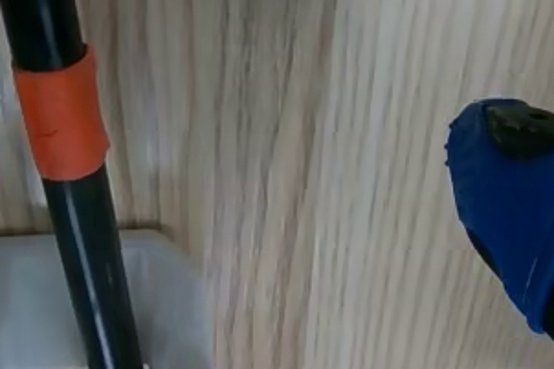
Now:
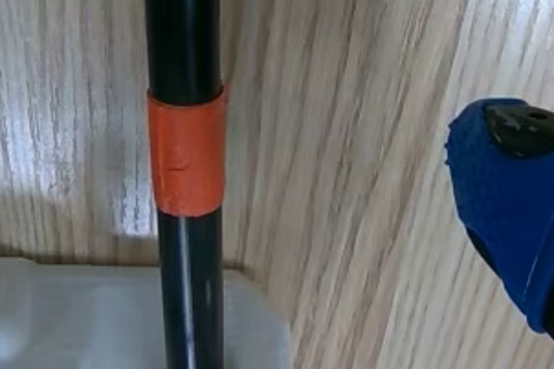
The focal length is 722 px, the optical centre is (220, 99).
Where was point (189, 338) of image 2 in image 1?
[94, 301]
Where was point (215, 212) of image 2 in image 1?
[96, 173]
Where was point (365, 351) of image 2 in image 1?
[295, 296]
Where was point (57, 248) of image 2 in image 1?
out of view
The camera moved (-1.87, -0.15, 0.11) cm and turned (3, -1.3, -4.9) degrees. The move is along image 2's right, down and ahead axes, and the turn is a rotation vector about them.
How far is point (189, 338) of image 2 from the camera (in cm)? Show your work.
Same point in image 1: (94, 301)
Lens distortion: small
Corrected for the turn = (94, 301) rotated by (-3, 1.3, 4.9) degrees = (90, 330)
Parallax in x = 90 - 189 = -99 px
Pixels from centre = 90 - 220 = -130 px
Depth = (focal length · move right - pixels from centre · move ahead) / parallax = (722 · (-1.87) - (-130) · 0.11) / (-99) = (-1350.14 - (-14.3)) / (-99) = -1335.84 / (-99) = 13.5 cm
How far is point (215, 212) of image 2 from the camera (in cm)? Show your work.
Same point in image 1: (96, 173)
Lens distortion: small
Corrected for the turn = (96, 173) rotated by (-3, 1.3, 4.9) degrees = (105, 201)
Parallax in x = 105 - 215 = -110 px
Pixels from centre = 105 - 220 = -115 px
Depth = (focal length · move right - pixels from centre · move ahead) / parallax = (722 · (-1.87) - (-115) · 0.11) / (-110) = (-1350.14 - (-12.65)) / (-110) = -1337.49 / (-110) = 12.2 cm
